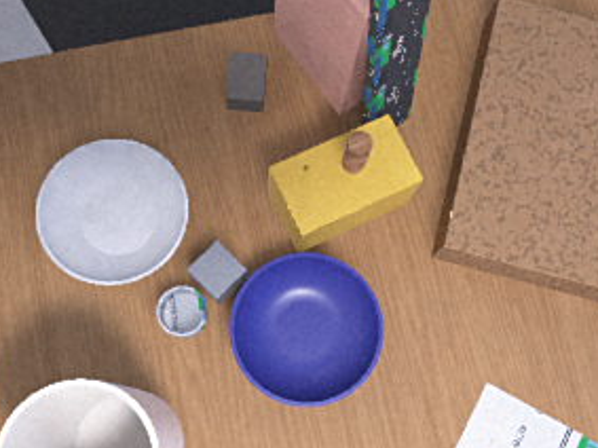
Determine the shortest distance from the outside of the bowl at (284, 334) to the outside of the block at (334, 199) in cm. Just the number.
0.6
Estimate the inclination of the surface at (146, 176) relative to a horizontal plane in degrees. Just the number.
37
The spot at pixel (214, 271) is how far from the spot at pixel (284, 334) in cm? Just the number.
6.7
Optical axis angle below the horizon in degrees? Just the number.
75
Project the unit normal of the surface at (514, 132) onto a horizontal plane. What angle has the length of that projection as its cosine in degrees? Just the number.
90
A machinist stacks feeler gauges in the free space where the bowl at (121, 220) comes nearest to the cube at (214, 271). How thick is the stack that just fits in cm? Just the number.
1.4
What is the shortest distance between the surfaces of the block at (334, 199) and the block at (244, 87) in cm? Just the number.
5.8
